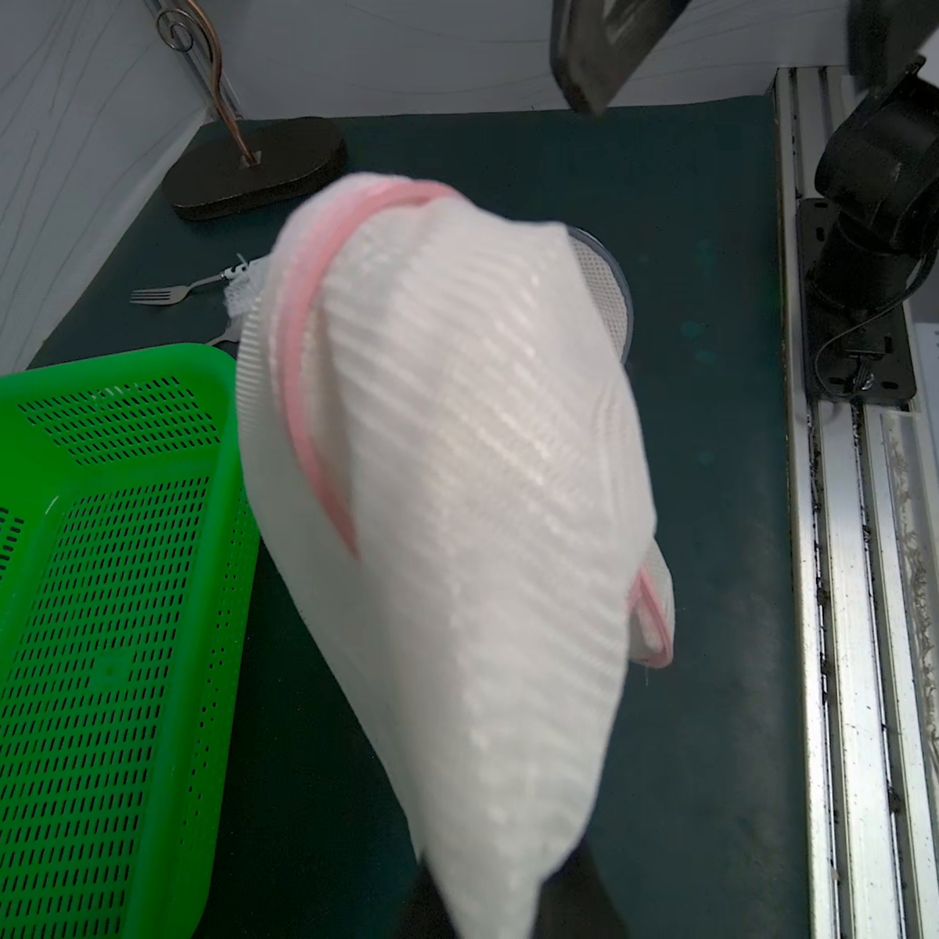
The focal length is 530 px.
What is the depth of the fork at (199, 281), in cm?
55.2
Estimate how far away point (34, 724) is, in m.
0.355
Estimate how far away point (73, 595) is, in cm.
39.7
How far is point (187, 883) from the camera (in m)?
0.258
